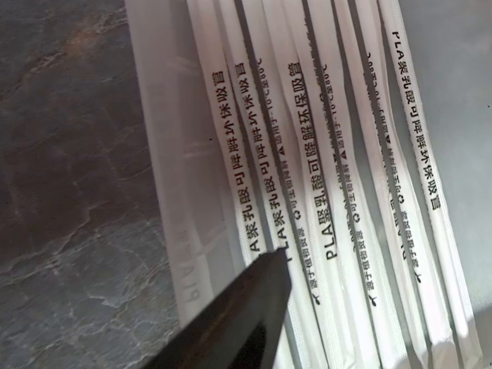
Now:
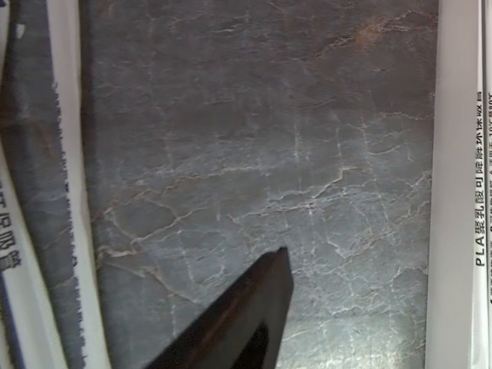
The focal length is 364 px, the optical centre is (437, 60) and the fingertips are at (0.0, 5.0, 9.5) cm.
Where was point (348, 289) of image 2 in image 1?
[131, 340]
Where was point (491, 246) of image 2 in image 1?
[298, 234]
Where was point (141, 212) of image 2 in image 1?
out of view
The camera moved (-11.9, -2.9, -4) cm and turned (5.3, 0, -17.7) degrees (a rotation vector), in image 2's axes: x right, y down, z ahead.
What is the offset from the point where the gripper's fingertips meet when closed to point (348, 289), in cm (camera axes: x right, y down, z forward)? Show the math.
In image 1: (131, 340)
Lens distortion: small
With the camera's turn undone = (131, 340) rotated by (-5.3, 0, 17.7) degrees = (30, 279)
Disparity in x = 30 - 348 = -318 px
Pixels from centre = 30 - 437 = -407 px
Depth = (focal length * move right - pixels from centre * move ahead) / disparity = (364 * (-11.9) - (-407) * (-4)) / (-318) = (-4331.6 - 1628) / (-318) = -5959.6 / (-318) = 18.7 cm
Right of the camera ≈ -4.5 cm
Down from the camera ≈ 11.0 cm
Offset = (right, down, depth) - fingertips = (-4.5, 11.0, 18.7) - (0.0, 5.0, 9.5) = (-4.5, 6.0, 9.2) cm
Would the fingertips close on that exact spot? no
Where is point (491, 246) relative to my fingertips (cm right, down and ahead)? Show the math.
In image 1: (298, 234)
Lens distortion: small
With the camera's turn undone = (298, 234) rotated by (-5.3, 0, 17.7) degrees = (238, 223)
Disparity in x = 238 - 491 = -253 px
Pixels from centre = 238 - 437 = -199 px
Depth = (focal length * move right - pixels from centre * move ahead) / disparity = (364 * (-11.9) - (-199) * (-4)) / (-253) = (-4331.6 - 796) / (-253) = -5127.6 / (-253) = 20.3 cm
Right of the camera ≈ 3.1 cm
Down from the camera ≈ 9.7 cm
Offset = (right, down, depth) - fingertips = (3.1, 9.7, 20.3) - (0.0, 5.0, 9.5) = (3.1, 4.7, 10.8) cm
Would the fingertips close on that exact spot? no
